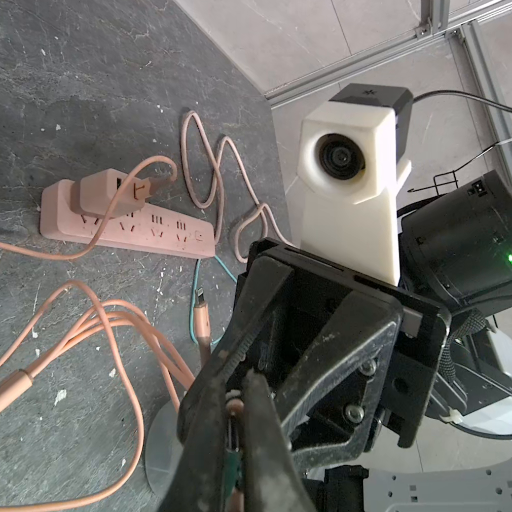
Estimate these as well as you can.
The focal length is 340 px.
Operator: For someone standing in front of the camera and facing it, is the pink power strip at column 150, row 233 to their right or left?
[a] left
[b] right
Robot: [b]
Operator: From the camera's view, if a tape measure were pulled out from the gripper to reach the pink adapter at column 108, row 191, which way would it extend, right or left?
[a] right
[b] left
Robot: [b]
